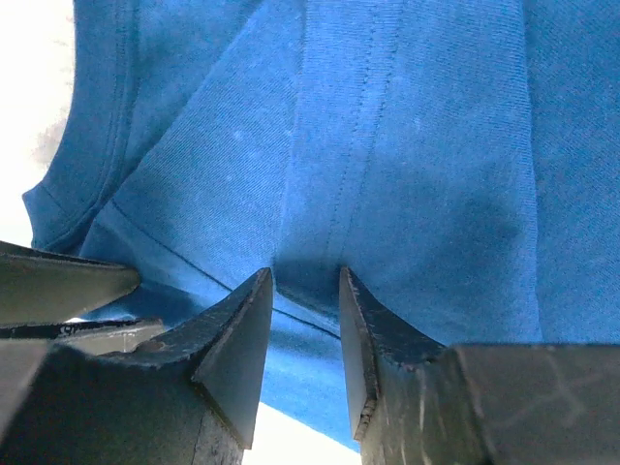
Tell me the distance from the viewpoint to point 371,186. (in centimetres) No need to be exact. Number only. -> 12
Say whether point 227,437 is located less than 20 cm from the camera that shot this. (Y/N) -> Y
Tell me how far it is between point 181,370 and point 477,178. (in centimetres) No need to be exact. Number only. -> 10
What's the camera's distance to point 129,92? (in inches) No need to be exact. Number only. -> 5
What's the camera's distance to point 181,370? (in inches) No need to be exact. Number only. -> 2
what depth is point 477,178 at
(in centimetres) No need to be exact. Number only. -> 11
